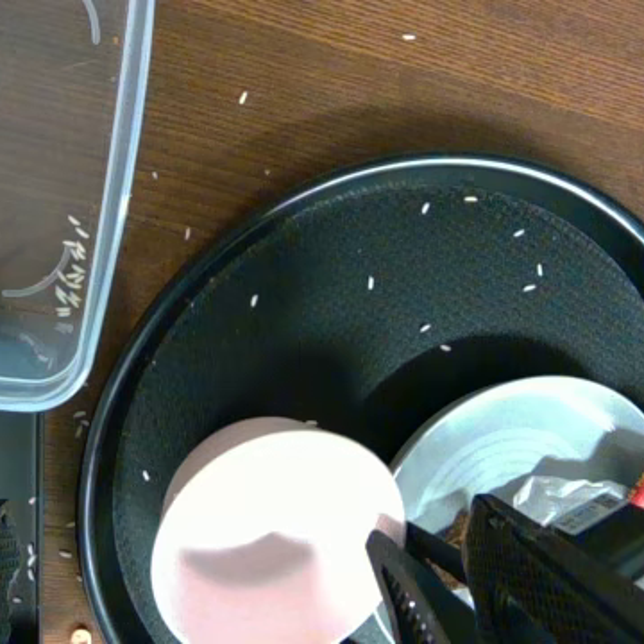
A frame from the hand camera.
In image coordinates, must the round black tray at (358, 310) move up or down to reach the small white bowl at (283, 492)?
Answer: Down.
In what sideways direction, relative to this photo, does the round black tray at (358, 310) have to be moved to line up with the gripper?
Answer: Left.
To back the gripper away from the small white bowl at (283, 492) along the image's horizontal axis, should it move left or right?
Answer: Left.
